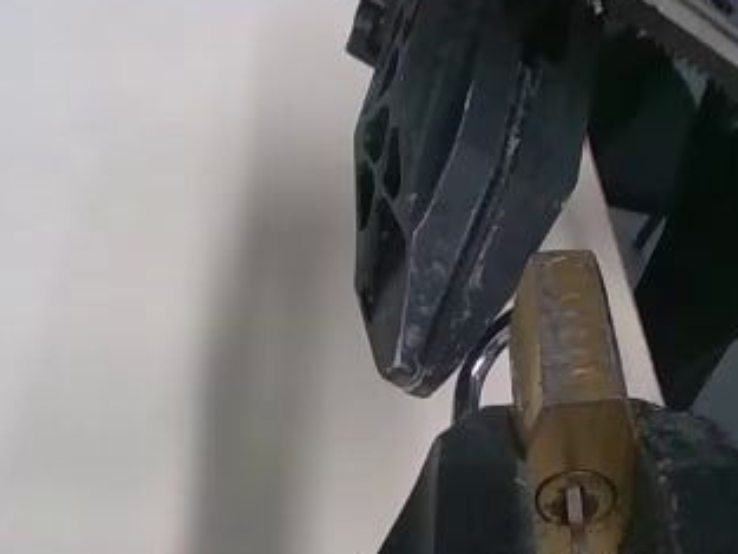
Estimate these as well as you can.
pixel (251, 156) to the brass padlock at (574, 371) straight line = 279 mm
nearer to lens (pixel (710, 31) / the brass padlock at (574, 371)) = the brass padlock at (574, 371)
distance from camera to pixel (251, 156) = 352 mm
